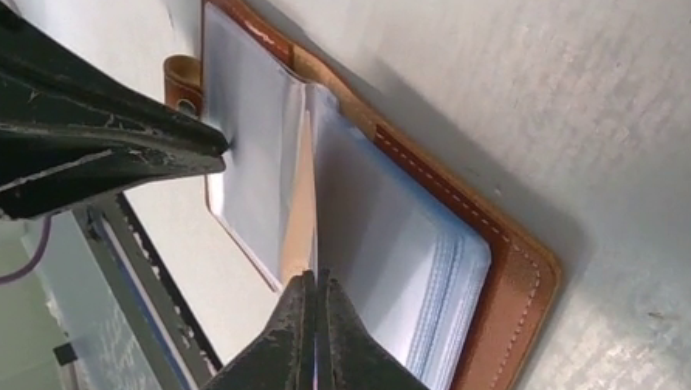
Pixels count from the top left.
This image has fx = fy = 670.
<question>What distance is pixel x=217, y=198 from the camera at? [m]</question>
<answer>Roughly 0.272 m</answer>
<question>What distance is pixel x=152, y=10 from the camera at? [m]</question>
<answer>Roughly 0.282 m</answer>
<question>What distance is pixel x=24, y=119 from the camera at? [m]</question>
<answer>Roughly 0.190 m</answer>
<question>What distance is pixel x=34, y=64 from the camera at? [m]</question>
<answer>Roughly 0.197 m</answer>
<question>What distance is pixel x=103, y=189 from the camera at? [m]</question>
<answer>Roughly 0.237 m</answer>
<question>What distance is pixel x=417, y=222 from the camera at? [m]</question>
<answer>Roughly 0.152 m</answer>
